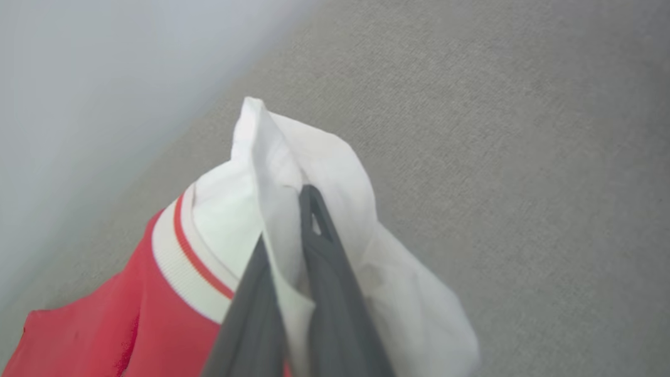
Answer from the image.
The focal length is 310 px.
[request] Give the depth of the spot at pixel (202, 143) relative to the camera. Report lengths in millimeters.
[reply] 314 mm
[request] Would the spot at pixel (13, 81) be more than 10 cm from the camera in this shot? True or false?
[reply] True
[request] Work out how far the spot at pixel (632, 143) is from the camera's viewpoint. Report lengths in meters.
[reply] 0.245 m
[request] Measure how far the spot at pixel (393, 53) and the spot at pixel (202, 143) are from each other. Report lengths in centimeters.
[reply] 21.9 cm
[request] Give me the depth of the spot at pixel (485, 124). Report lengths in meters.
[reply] 0.262 m
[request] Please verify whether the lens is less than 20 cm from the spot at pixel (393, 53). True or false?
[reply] False
